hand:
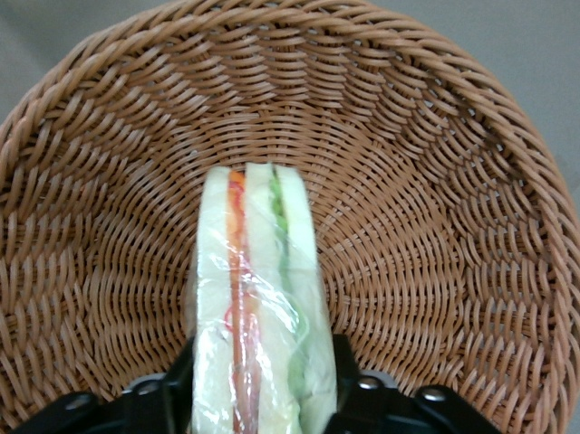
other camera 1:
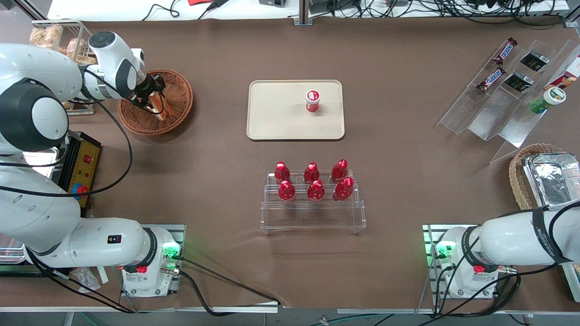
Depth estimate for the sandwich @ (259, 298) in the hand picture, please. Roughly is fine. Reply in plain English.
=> 13 centimetres, roughly.
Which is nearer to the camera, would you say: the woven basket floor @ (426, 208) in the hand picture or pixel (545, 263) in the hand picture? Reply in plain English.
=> Pixel (545, 263) in the hand picture is in front.
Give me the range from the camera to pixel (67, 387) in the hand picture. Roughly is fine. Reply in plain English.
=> That's 19 centimetres.
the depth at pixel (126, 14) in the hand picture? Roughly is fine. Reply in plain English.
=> Depth: 21 centimetres.
